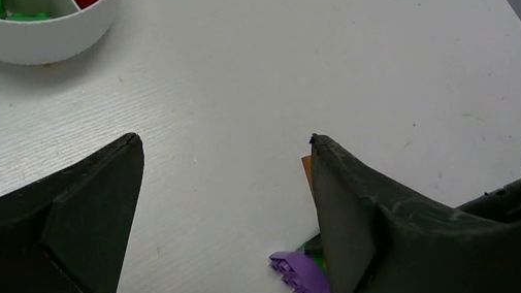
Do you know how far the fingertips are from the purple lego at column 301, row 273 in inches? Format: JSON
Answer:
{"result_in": 9.7}
